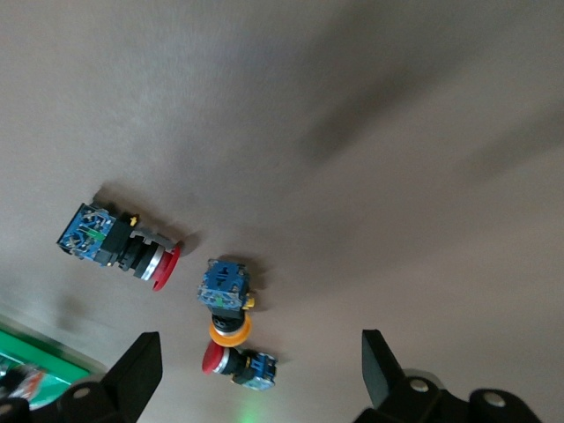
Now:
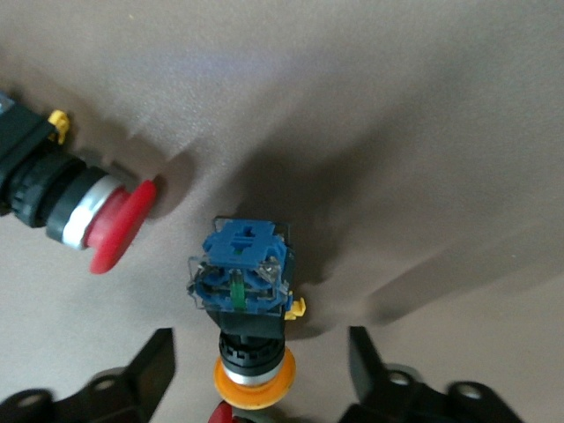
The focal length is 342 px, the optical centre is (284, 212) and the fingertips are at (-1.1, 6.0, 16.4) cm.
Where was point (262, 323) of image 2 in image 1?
[230, 312]
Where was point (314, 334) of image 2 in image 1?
[263, 310]
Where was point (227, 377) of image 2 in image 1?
[216, 332]
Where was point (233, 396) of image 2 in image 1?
[218, 340]
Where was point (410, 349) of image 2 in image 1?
[312, 319]
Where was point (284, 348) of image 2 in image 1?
[244, 320]
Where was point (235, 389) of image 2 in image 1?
[220, 337]
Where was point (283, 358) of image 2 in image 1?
[244, 323]
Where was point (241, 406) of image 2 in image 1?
[222, 345]
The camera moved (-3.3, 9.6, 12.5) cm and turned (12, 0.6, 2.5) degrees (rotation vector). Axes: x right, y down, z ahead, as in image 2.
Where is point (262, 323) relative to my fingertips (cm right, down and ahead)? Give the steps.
Same point in image 1: (230, 312)
Lens distortion: small
With the camera's turn undone = (230, 312) rotated by (-12, -0.6, -2.5) degrees = (228, 399)
Shift in y = 399 - 323 = 76 px
Pixels from centre = 399 - 212 = 187 px
Depth = (focal length * move down - pixels from centre * move ahead) / shift = (342 * 9.6 - 187 * 12.5) / 76 = (3283.2 - 2337.5) / 76 = 945.7 / 76 = 12.4 cm
Right of the camera = (x - centre x) * depth / focal length = (262 - 284) * 12.4 / 342 = -0.8 cm
Down from the camera = (y - centre y) * depth / focal length = (323 - 212) * 12.4 / 342 = 4.0 cm
From the fingertips = (right, down, depth) - fingertips = (-0.8, 4.0, 12.4) - (-1.1, 6.0, 16.4) = (0.3, -2.0, -4.0) cm
Would the fingertips close on that exact spot? no
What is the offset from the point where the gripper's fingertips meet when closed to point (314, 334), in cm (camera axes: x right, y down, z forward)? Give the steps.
Same point in image 1: (263, 310)
Lens distortion: small
With the camera's turn undone = (263, 310) rotated by (-12, -0.6, -2.5) degrees = (264, 395)
Shift in y = 395 - 334 = 61 px
Pixels from centre = 395 - 212 = 183 px
Depth = (focal length * move down - pixels from centre * move ahead) / shift = (342 * 9.6 - 183 * 12.5) / 61 = (3283.2 - 2287.5) / 61 = 995.7 / 61 = 16.3 cm
Right of the camera = (x - centre x) * depth / focal length = (314 - 284) * 16.3 / 342 = 1.4 cm
Down from the camera = (y - centre y) * depth / focal length = (334 - 212) * 16.3 / 342 = 5.8 cm
From the fingertips = (right, down, depth) - fingertips = (1.4, 5.8, 16.3) - (-1.1, 6.0, 16.4) = (2.5, -0.2, -0.1) cm
Would the fingertips close on that exact spot? maybe
